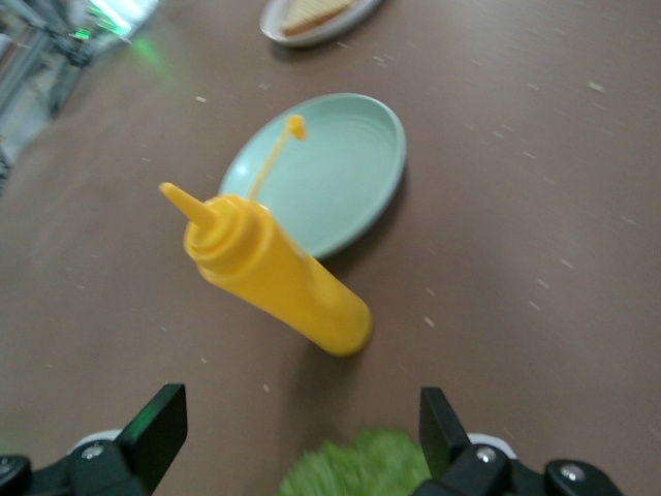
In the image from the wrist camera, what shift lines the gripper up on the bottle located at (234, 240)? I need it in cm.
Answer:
Correction is 3.4 centimetres left and 6.1 centimetres up.
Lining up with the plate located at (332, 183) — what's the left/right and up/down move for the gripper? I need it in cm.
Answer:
About 1.2 centimetres right and 9.7 centimetres up.
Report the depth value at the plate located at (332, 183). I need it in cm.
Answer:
Estimated at 38.1 centimetres.
